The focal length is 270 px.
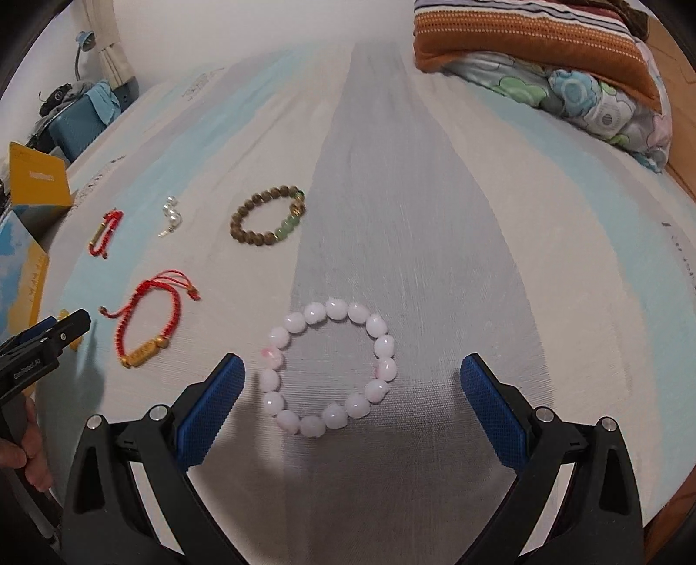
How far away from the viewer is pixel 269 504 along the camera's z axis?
91mm

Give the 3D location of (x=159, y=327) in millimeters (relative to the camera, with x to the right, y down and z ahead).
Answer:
(-129, 29, 140)

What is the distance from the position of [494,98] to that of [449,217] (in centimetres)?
49.8

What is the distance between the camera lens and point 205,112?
1.358 ft

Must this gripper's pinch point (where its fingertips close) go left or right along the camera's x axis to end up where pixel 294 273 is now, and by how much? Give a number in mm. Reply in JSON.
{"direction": "left", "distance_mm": 39}

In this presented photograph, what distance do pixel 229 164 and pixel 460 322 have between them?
0.276 metres

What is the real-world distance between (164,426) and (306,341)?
0.287 feet

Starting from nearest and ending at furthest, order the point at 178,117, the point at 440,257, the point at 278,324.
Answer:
1. the point at 278,324
2. the point at 440,257
3. the point at 178,117

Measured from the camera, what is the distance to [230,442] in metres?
0.108

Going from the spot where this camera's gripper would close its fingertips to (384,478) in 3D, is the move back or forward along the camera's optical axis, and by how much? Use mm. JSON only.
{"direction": "back", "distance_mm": 29}

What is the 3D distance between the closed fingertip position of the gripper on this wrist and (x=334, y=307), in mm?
29

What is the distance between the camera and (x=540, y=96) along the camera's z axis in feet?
1.337

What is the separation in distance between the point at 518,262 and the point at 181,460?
0.208 meters

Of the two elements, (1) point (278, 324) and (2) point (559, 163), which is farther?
(2) point (559, 163)

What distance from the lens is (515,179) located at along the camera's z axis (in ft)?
0.726

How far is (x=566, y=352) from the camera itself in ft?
0.408

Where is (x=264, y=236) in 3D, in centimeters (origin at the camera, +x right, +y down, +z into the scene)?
(-6.3, -3.2, 17.6)

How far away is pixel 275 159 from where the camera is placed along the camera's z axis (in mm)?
247

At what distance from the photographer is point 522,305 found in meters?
0.145

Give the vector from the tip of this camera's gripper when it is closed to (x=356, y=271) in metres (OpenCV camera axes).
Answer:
(-0.001, -0.044, 0.033)

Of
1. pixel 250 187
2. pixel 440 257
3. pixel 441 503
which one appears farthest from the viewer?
pixel 250 187

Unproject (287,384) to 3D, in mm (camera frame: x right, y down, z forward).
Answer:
(-34, 50, 124)

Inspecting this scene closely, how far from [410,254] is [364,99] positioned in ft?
1.138

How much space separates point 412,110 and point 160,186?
1.183ft

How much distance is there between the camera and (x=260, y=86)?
47.9 centimetres

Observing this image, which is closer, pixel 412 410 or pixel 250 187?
pixel 412 410

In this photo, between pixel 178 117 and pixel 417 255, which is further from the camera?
pixel 178 117
